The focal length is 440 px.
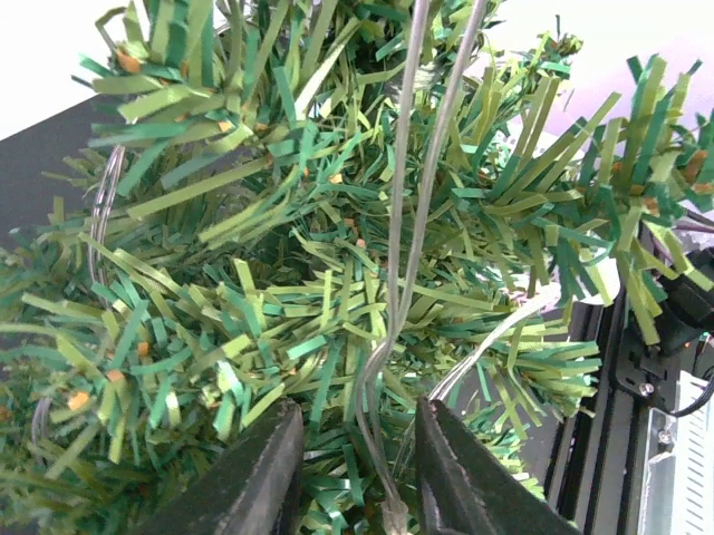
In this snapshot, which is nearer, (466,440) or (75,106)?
(466,440)

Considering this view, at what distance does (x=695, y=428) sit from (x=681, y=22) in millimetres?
513

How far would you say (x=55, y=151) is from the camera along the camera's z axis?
52.6 cm

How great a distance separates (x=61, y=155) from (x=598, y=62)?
748 millimetres

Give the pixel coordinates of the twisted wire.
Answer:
(393, 334)

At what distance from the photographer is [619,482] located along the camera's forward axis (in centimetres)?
42.3

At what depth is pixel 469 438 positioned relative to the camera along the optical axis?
0.235 ft

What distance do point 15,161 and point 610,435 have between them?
72.7cm

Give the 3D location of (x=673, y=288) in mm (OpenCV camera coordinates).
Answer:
(338, 19, 466)

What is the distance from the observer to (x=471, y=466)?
63mm

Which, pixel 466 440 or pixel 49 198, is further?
pixel 49 198

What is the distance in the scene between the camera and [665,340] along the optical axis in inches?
19.69

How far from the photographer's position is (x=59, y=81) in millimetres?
547

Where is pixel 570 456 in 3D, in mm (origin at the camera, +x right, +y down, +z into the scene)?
(210, 185, 431)

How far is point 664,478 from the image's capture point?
43.1 centimetres

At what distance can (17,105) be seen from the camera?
20.33 inches

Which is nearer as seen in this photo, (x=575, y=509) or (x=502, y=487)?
(x=502, y=487)

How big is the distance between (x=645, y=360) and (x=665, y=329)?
0.138ft
